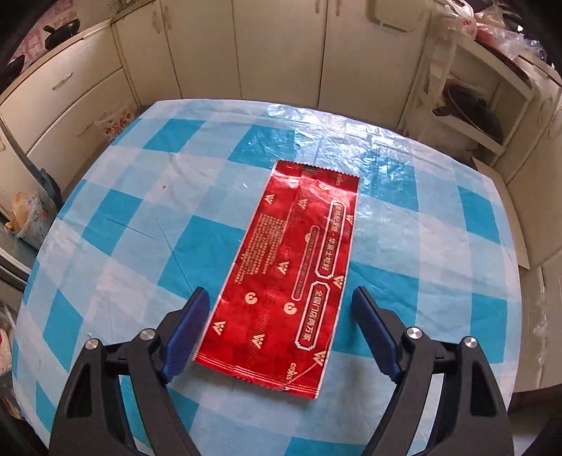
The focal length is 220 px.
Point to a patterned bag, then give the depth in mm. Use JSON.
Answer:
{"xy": [112, 119], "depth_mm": 637}

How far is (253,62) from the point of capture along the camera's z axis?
692 millimetres

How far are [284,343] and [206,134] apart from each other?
19.4cm

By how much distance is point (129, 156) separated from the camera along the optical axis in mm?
179

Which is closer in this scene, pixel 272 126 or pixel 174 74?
pixel 272 126

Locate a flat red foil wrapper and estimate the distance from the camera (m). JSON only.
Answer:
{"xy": [287, 277], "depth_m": 0.122}

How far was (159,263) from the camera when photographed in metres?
0.126

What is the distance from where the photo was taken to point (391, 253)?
13.0cm

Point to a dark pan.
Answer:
[470, 109]

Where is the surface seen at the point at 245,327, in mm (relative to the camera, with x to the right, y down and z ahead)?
(-19, 49, 107)

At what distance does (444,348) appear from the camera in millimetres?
61

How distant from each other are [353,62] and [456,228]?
792 millimetres

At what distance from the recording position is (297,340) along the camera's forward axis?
0.104 meters

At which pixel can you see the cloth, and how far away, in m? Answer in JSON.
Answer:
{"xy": [140, 239], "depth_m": 0.135}

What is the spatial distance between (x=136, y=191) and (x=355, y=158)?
19.5cm

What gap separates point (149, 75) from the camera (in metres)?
0.769

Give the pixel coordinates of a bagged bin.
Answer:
(28, 221)

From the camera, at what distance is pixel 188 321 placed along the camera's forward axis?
0.278 ft

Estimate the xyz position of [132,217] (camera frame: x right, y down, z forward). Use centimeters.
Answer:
(-12.0, -1.4, 14.4)

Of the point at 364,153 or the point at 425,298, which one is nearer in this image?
the point at 425,298

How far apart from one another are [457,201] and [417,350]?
0.165 meters

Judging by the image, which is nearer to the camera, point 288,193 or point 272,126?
point 288,193
